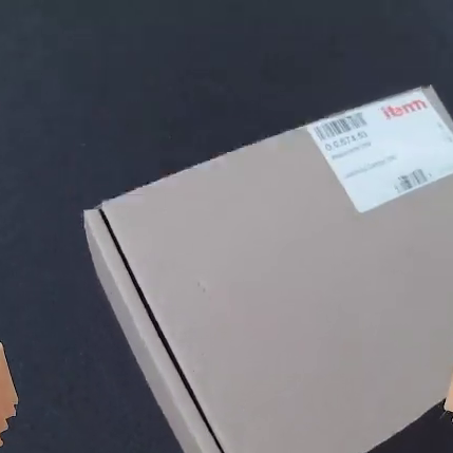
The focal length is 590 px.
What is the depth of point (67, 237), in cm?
30.5
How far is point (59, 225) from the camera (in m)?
0.306
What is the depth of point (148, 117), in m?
0.334
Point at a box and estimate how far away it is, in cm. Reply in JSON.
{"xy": [316, 306], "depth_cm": 21.8}
